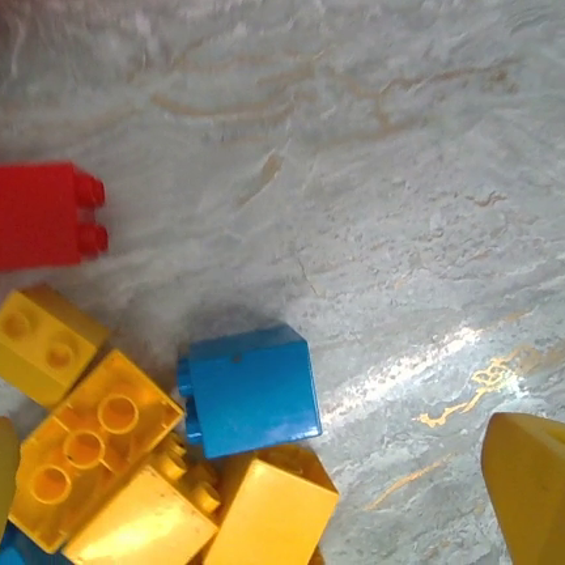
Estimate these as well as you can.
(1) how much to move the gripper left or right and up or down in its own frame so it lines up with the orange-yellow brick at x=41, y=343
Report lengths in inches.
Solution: Move the gripper 2.5 inches left and 0.9 inches down.
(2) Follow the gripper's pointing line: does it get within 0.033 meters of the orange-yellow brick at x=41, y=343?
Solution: No
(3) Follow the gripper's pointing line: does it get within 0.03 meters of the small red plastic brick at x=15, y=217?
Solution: No
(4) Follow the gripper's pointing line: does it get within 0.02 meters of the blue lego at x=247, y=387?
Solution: No
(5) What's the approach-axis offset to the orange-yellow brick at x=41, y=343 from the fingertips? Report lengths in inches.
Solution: 2.4 inches in the pointing direction.
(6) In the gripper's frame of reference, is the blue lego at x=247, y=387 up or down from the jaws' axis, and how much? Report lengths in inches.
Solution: The gripper's vertical error to the blue lego at x=247, y=387, expressed in its own frame, is 1.4 inches down.
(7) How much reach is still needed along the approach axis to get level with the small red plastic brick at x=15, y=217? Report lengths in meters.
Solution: Approx. 0.074 meters.
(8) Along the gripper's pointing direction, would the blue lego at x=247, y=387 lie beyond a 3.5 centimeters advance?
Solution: Yes
